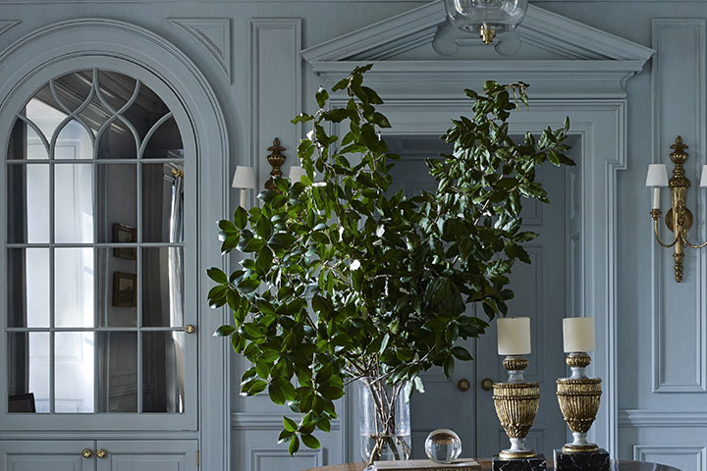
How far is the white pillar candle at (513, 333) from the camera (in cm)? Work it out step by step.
Opposite edges: (513, 317), (513, 355)
Actual span: about 11.2 cm
Apparent span = 355 - 317 = 38 px
Focal length: about 1080 px
Depth = focal length * actual span / apparent span = 1080 * 11.2 / 38 = 318.3 cm
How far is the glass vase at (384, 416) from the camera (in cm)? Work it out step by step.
Opposite edges: (383, 381), (386, 458)
Actual span: about 22.5 cm
Apparent span = sqrt((386 - 383)^2 + (458 - 381)^2) = 77 px
Depth = focal length * actual span / apparent span = 1080 * 22.5 / 77 = 315.6 cm
